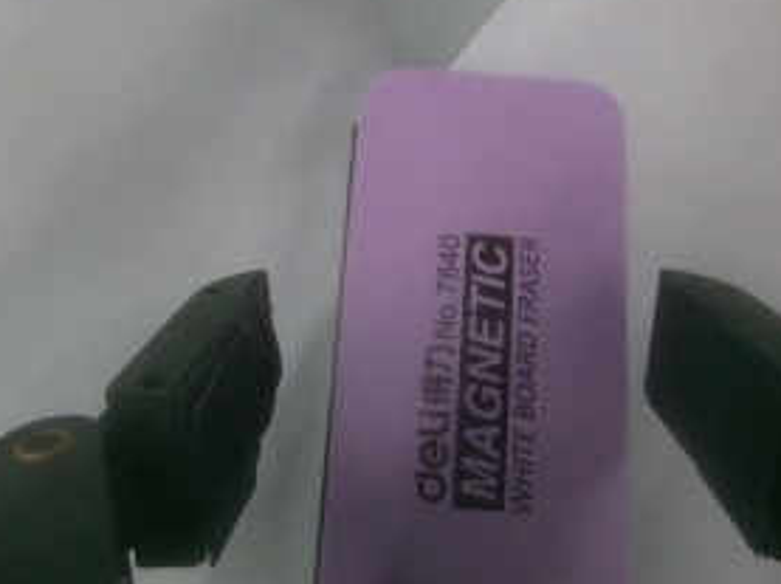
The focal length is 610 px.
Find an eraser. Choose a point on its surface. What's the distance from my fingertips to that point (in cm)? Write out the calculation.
Where the fingertips would meet: at (455, 314), depth ≈ 11.4 cm
Eraser: at (475, 509), depth ≈ 10.0 cm
Ahead = object depth − fingertip depth = 10.0 − 11.4 = -1.4 cm
Right of the fingertips ≈ 0.2 cm
Down from the fingertips ≈ 3.1 cm
Straight-line distance = √(ahead² + right² + down²) = √((-1.4)² + 0.2² + 3.1²) = 3.4 cm
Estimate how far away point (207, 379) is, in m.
0.07
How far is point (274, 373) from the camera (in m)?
0.09
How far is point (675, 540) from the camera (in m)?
0.13
